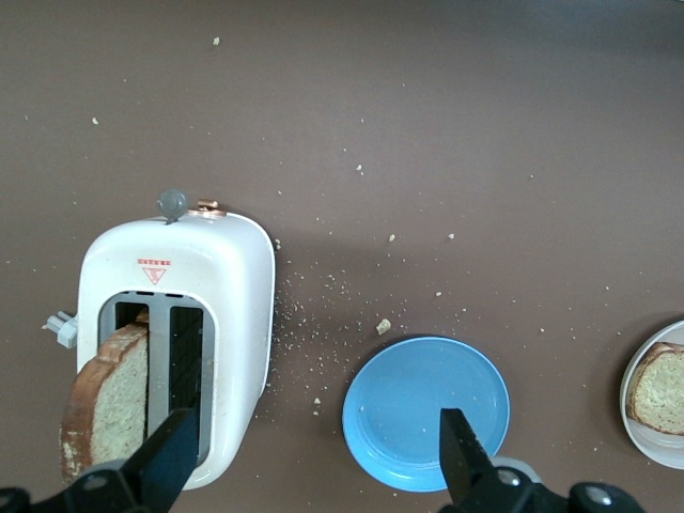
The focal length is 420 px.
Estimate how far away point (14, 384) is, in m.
0.483
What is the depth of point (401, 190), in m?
0.466
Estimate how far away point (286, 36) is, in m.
0.435
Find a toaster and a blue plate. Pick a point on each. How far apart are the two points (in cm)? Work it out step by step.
Toaster: at (196, 266), depth ~ 30.8 cm
Blue plate: at (423, 374), depth ~ 49.5 cm
Difference in the image plane ~ 24.4 cm
Depth difference = 49.5 - 30.8 = 18.7 cm
Total distance = sqrt(difference in the image plane**2 + depth difference**2) = sqrt(24.4**2 + 18.7**2) = 30.7 cm
